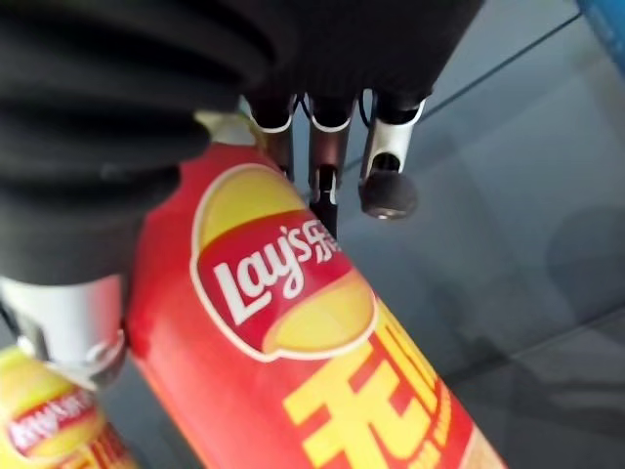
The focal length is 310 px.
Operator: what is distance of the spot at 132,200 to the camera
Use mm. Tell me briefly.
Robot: The z-distance from the camera to the spot at 132,200 is 50 mm.
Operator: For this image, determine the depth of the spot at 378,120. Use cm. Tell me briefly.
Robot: Relative to the camera, the spot at 378,120 sits at a depth of 11.4 cm.
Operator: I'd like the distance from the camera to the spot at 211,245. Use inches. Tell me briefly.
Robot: From where the picture was taken, the spot at 211,245 is about 2.7 in away.
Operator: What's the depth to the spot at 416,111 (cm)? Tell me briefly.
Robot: Seen from the camera, the spot at 416,111 lies at a depth of 11.0 cm.
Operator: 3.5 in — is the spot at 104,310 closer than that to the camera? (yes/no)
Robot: Yes
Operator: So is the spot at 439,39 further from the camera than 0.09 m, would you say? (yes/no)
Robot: No
